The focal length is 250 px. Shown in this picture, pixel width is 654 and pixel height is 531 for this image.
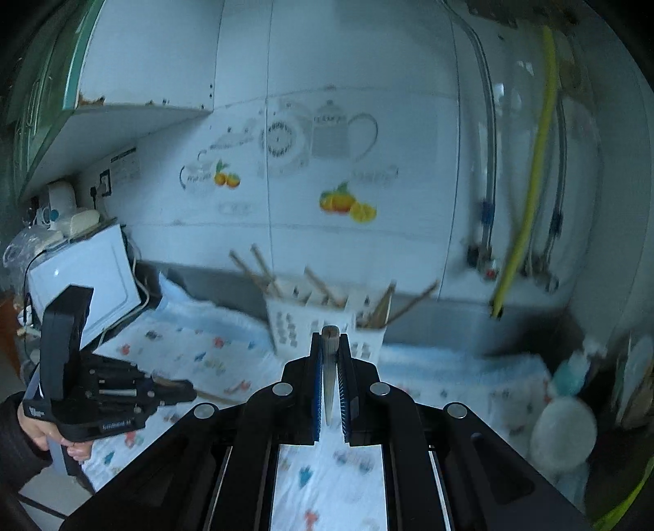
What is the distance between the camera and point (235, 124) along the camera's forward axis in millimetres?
394

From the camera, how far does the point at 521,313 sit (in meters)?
0.379

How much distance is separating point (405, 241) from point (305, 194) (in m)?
0.192

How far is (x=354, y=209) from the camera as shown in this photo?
0.415m

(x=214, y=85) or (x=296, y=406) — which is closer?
(x=296, y=406)

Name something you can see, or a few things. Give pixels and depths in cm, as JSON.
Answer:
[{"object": "pale chopstick", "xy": [330, 367], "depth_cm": 11.8}]

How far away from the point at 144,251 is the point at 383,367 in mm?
713

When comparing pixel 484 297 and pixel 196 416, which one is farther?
pixel 484 297

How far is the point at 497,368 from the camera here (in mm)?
380

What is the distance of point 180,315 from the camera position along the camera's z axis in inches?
22.24

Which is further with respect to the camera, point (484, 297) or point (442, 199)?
point (484, 297)

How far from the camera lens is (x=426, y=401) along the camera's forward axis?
35.3cm

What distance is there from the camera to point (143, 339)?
1.530ft

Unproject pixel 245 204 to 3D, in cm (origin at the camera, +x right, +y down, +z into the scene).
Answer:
(-15.7, -14.3, 46.3)

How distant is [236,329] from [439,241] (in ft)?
1.444

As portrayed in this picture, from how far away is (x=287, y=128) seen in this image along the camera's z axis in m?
0.379

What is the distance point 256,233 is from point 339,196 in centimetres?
18.5

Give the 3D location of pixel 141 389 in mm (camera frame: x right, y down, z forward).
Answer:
(-170, 103, 169)
